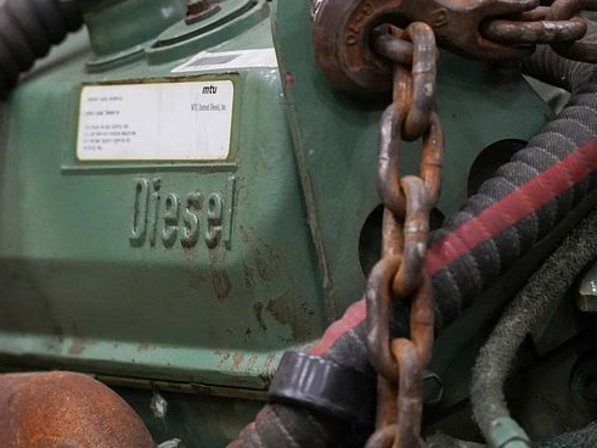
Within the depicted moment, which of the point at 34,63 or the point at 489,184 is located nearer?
the point at 489,184

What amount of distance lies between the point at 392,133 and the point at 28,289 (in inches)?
19.8

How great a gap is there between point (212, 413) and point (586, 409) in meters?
0.31

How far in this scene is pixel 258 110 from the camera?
1134 mm

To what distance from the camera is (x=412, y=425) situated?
97 centimetres

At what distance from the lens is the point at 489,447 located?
1051mm

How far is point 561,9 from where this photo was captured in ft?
3.65

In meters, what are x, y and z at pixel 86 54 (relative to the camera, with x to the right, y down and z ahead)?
(-0.21, -0.17, 1.44)

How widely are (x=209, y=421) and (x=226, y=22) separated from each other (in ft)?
1.13

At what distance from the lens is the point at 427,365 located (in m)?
1.01

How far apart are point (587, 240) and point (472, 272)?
0.49ft

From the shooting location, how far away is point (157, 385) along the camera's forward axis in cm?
128

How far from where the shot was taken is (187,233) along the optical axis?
3.90 ft

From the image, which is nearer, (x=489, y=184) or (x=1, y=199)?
(x=489, y=184)

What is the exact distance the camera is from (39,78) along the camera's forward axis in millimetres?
1408

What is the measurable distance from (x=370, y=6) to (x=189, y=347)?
1.10 feet

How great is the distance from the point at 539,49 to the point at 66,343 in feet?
1.64

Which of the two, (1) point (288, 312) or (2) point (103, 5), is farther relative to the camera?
(2) point (103, 5)

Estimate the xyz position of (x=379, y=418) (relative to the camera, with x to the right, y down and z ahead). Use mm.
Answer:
(54, 129, 992)

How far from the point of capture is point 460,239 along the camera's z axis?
41.1 inches

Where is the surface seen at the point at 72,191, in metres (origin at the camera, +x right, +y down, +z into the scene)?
(-0.20, -0.03, 1.31)
